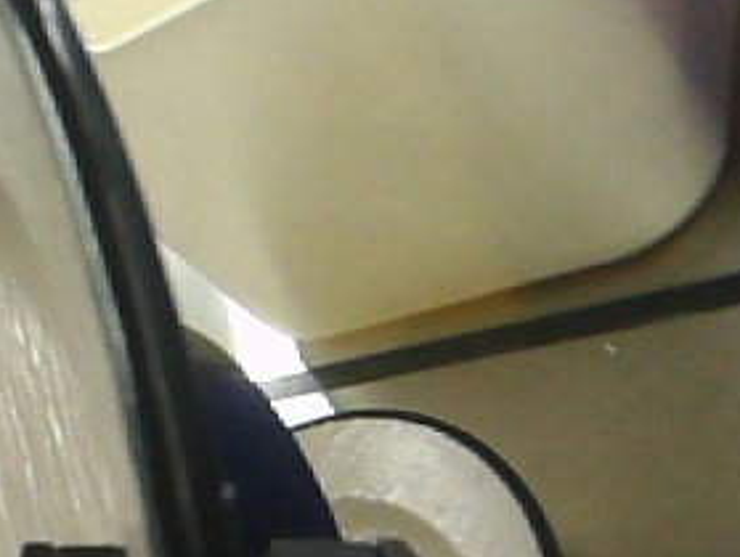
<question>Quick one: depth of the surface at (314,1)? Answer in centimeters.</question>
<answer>Close to 42.2 cm.</answer>
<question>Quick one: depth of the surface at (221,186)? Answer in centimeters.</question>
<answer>Close to 50.8 cm.</answer>
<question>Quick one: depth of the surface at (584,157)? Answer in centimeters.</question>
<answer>Close to 47.2 cm.</answer>
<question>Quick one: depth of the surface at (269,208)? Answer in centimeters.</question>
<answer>Close to 51.4 cm.</answer>
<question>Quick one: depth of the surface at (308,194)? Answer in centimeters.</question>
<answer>Close to 50.2 cm.</answer>
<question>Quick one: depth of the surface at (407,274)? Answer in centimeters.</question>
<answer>Close to 53.6 cm.</answer>
